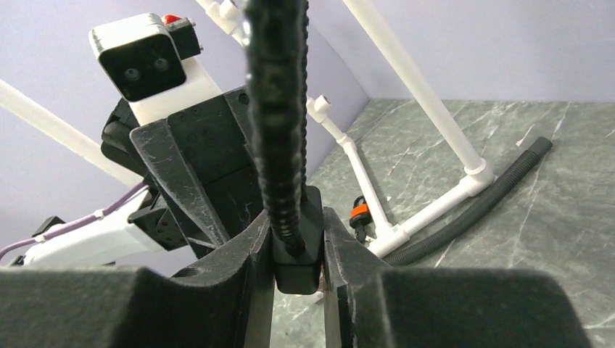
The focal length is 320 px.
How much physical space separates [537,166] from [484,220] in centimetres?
11.5

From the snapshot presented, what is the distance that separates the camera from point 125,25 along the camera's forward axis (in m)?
0.183

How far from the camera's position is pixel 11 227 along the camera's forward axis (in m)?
0.671

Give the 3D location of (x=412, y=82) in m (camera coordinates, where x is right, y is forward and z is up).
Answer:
(0.127, 0.403, 0.116)

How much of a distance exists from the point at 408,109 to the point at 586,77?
380mm

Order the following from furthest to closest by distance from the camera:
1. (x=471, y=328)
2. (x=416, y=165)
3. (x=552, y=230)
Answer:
1. (x=416, y=165)
2. (x=552, y=230)
3. (x=471, y=328)

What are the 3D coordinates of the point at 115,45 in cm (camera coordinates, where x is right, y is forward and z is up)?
(-11.0, 17.4, 7.1)

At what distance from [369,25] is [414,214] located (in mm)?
357

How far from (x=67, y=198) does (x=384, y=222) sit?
2.291 ft

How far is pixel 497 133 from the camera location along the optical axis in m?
0.564

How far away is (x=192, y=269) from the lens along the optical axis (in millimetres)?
73

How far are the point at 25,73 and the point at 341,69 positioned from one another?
74.1 centimetres

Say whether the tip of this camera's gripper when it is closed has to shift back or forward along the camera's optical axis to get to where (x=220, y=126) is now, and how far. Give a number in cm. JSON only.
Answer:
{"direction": "forward", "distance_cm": 5.8}

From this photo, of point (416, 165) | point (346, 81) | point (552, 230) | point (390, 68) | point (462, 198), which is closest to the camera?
point (552, 230)

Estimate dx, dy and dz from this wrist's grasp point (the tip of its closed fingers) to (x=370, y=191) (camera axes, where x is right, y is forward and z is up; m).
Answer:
(0.129, 0.524, -0.021)

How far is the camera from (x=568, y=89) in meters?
0.491

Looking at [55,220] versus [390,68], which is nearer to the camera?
[55,220]

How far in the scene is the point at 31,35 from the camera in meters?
0.623

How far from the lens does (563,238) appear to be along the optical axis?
39.5 centimetres

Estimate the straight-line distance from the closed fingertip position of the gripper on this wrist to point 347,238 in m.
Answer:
0.053

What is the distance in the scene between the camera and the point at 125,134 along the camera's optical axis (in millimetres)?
255

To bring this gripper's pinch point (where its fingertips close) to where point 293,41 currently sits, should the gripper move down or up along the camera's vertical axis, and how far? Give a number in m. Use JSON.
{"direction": "up", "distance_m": 0.039}

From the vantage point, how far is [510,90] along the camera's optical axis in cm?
57.6

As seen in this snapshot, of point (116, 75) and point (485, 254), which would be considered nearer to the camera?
point (116, 75)

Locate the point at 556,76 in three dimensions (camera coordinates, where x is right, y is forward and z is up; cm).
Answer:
(38.1, 48.7, 15.0)

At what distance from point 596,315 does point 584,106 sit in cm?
31.9

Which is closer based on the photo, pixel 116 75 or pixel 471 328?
pixel 471 328
